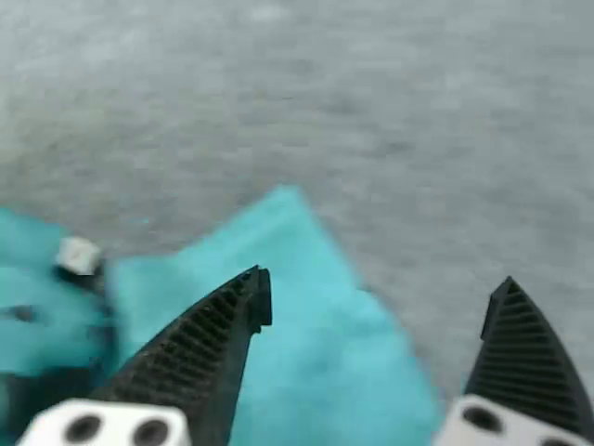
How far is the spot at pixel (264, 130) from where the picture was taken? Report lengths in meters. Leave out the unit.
0.200
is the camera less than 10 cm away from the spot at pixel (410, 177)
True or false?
False.
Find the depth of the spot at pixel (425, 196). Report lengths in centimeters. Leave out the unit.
20.3
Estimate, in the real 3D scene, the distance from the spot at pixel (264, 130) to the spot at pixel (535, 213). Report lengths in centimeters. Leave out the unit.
13.7
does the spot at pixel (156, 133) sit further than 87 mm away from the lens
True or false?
True.
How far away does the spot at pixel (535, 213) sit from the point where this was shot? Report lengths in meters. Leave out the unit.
0.205
